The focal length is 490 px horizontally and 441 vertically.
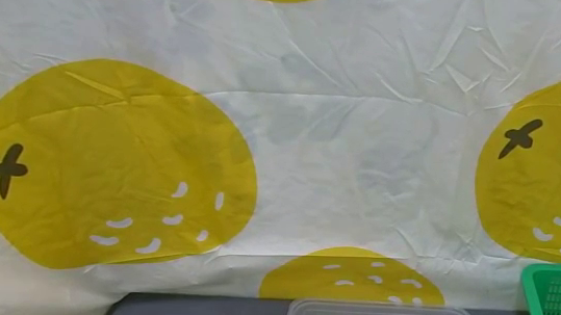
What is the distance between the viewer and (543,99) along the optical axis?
0.529 metres

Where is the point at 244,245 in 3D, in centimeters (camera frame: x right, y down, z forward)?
(-5.3, 14.6, 73.8)

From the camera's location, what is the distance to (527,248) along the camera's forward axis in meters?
0.648

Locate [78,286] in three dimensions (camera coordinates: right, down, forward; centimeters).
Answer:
(-27.8, 20.1, 71.7)

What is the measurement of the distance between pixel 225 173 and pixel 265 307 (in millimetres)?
268

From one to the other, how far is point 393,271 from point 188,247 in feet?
1.015

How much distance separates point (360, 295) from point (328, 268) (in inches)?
3.11

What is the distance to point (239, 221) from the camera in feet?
2.345

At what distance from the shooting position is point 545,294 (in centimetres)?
64.7

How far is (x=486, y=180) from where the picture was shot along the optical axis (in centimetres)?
59.4

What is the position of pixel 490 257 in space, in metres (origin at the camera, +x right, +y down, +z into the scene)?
(0.302, 0.158, 0.655)

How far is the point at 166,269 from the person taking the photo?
76.0cm

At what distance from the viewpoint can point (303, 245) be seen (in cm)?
71.9

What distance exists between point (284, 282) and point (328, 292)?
73 mm

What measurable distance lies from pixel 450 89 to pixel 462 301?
381 millimetres

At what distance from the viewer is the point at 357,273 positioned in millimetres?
729

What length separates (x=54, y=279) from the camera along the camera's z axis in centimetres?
67.5
